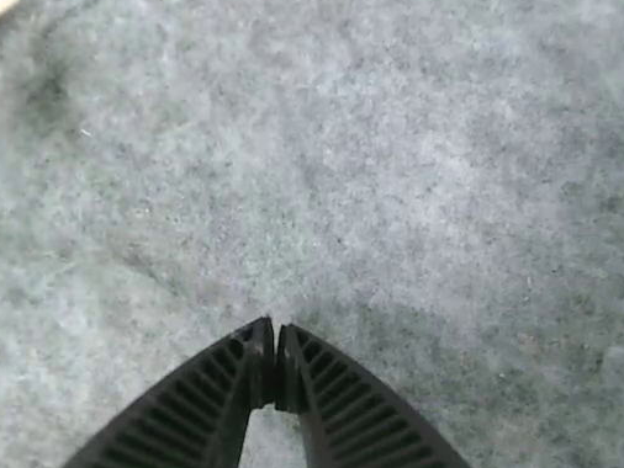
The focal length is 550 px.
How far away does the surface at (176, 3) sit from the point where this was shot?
6.2 in
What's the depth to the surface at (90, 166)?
5.9 in
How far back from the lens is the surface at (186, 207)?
5.8 in
